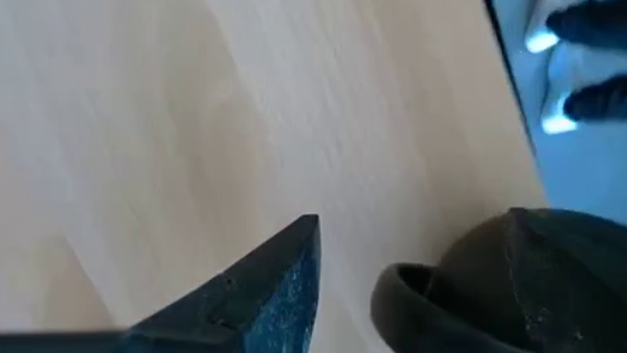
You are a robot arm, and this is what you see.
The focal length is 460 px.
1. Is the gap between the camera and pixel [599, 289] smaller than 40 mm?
no
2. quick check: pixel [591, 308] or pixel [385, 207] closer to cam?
pixel [591, 308]
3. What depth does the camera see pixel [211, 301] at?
around 67 mm
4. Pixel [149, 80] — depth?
around 174 mm
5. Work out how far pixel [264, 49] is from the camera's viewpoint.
around 181 mm
